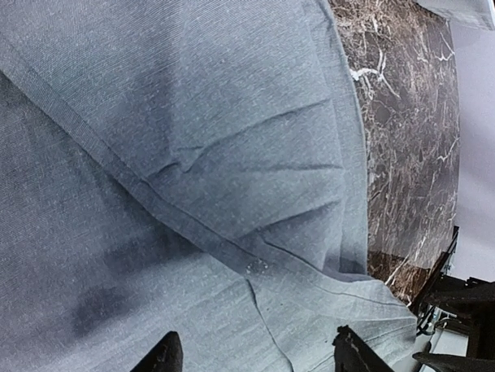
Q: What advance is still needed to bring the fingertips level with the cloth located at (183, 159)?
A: Approx. 1.5 in.
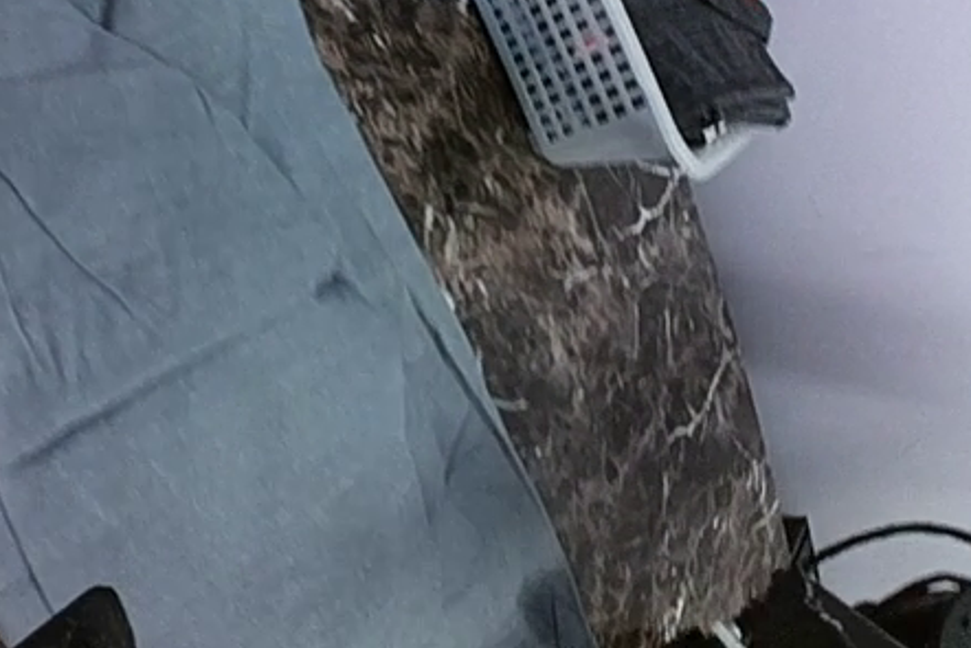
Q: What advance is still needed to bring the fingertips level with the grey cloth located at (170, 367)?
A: Approx. 5.5 in.
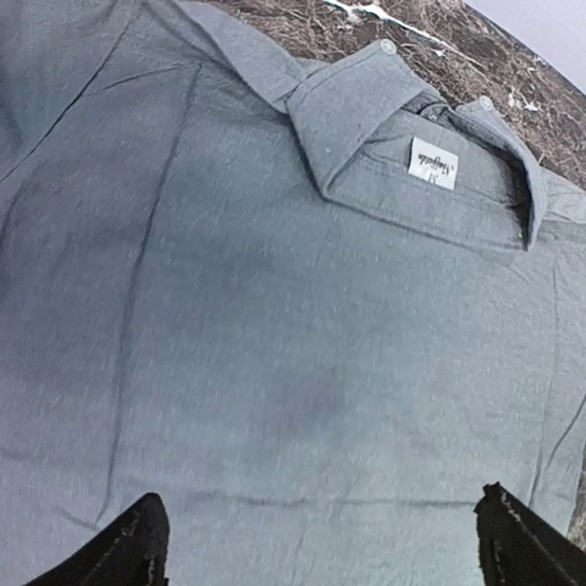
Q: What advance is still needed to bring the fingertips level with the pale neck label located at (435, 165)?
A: Approx. 7.0 in.
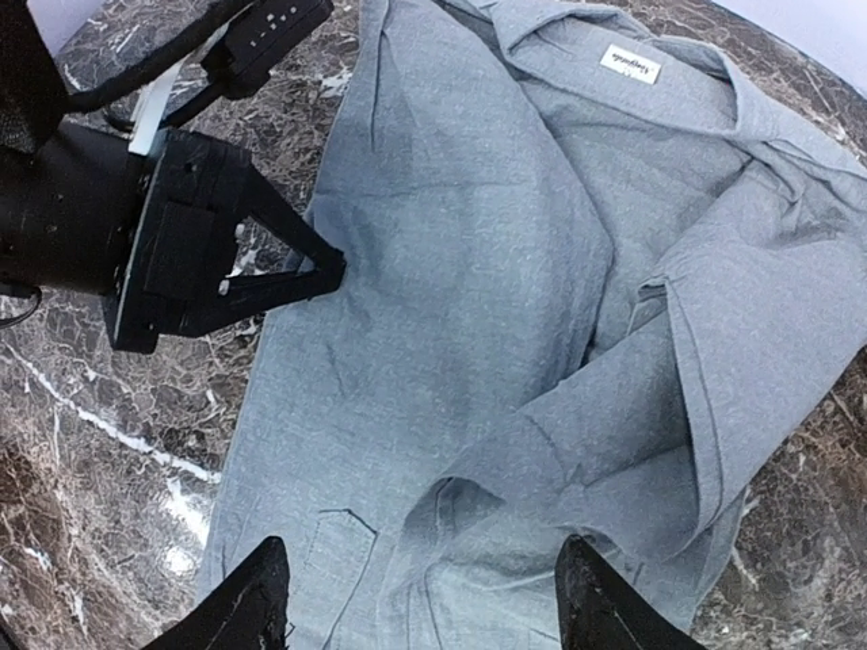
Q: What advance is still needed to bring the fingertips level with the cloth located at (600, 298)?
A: Approx. 5.3 in.
